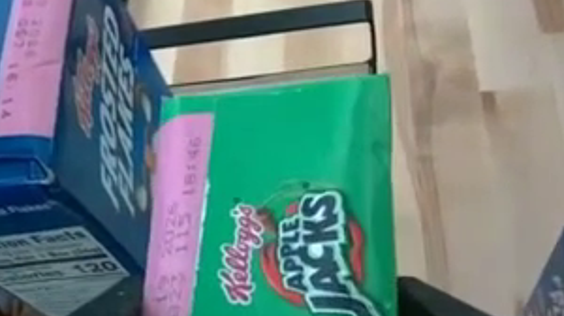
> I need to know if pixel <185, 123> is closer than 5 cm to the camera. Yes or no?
no
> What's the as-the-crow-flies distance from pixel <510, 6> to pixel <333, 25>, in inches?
11 in
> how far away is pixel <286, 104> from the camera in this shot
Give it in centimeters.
11 cm
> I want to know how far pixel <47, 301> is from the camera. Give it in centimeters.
16 cm
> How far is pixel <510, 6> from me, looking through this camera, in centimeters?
46 cm
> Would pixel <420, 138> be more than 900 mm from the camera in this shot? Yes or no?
no
